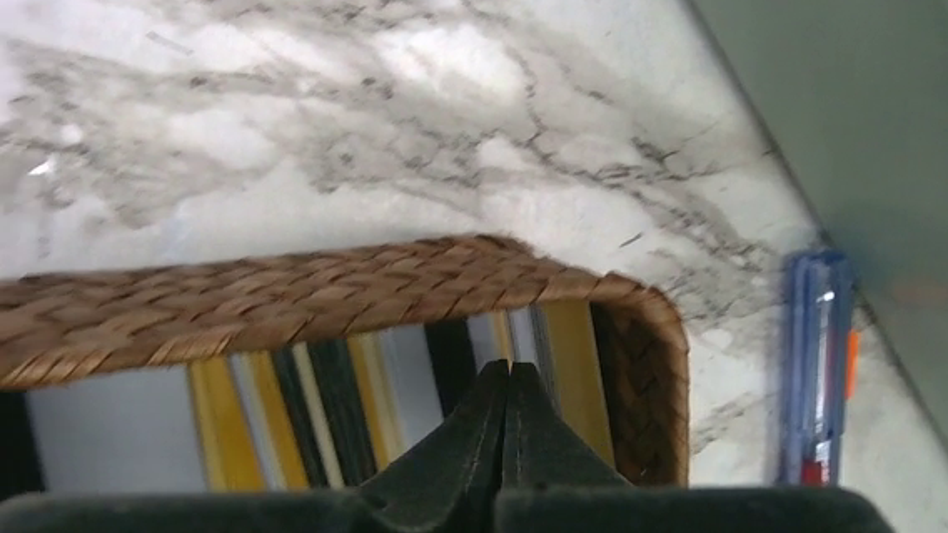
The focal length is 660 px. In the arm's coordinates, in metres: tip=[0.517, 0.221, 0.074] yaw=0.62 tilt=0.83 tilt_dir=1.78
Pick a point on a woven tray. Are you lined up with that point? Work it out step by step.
Woven tray: at (69, 326)
Where the gripper would land, going straight down: (472, 350)
Offset right in the image ≈ -0.083 m
Offset up in the image ≈ 0.018 m
Image right, in the arm's axes = (cos(yaw), sin(yaw)) = (cos(0.62), sin(0.62)) = (0.814, 0.581)
Image up, in the arm's axes = (-sin(yaw), cos(yaw)) = (-0.581, 0.814)
Move = offset right × image right + offset up × image up = -0.083 × (0.814, 0.581) + 0.018 × (-0.581, 0.814) = (-0.078, -0.034) m
Goal = tip + move = (0.517, 0.221) + (-0.078, -0.034) = (0.439, 0.187) m
Length of the move = √((-0.078)² + (-0.034)²) = 0.085 m
Lined up (within 0.02 m)? 0.085 ≥ 0.02, so no
